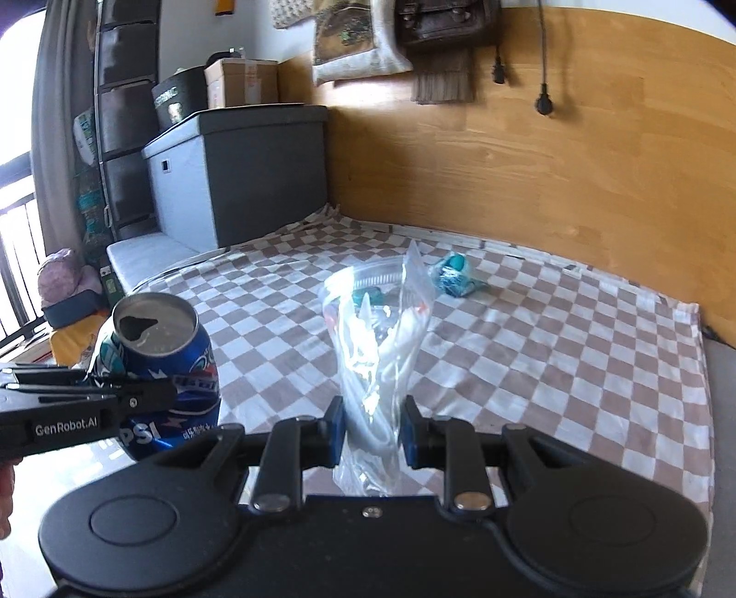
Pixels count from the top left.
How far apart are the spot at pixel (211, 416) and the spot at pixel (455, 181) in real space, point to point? approximately 65.8 centimetres
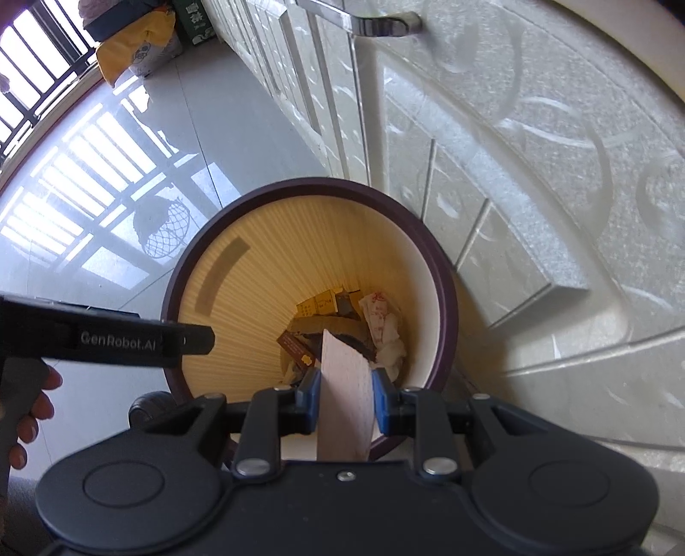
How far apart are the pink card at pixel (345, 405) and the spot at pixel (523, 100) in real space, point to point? approximately 13.0 centimetres
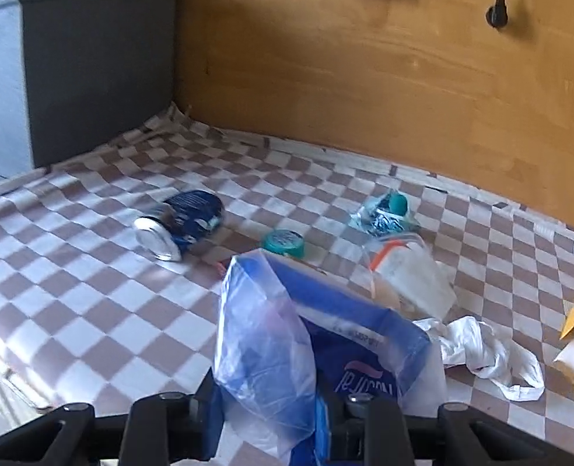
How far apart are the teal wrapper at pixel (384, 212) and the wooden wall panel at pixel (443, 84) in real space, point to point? approximately 27.5 centimetres
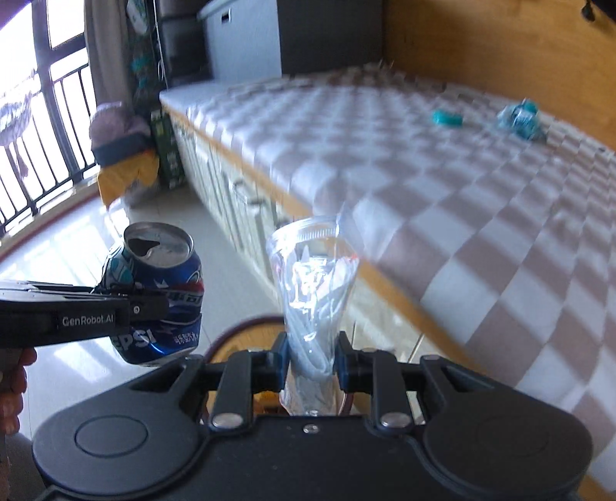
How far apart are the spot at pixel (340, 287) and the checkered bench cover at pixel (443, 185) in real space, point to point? approximately 17.1 centimetres
